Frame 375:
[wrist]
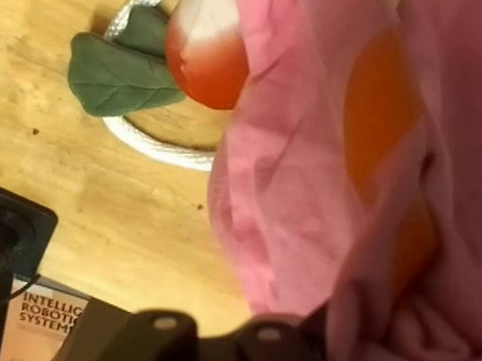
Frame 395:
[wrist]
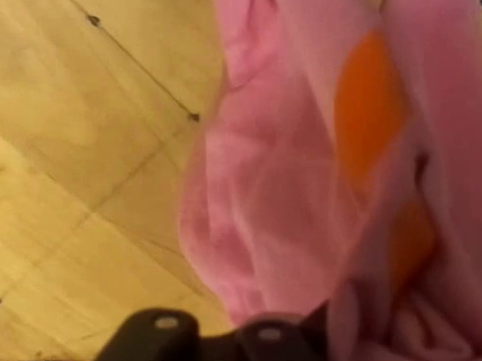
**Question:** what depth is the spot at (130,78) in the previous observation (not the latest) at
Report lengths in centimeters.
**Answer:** 46.2 centimeters

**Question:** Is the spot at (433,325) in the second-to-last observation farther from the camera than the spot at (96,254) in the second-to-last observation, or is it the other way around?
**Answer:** The spot at (96,254) in the second-to-last observation

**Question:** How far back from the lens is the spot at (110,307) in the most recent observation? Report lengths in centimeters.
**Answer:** 40.2 centimeters

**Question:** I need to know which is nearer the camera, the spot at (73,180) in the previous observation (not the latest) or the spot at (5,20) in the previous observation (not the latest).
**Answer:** The spot at (5,20) in the previous observation (not the latest)

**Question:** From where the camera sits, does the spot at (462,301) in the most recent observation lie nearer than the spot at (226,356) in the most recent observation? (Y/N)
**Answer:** N

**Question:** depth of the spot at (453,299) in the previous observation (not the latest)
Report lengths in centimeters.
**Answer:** 13.7 centimeters

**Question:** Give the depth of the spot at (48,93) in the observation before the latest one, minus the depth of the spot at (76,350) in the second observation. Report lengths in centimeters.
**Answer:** 10.9 centimeters

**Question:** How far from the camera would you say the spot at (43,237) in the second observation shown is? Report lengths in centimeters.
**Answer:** 37.9 centimeters

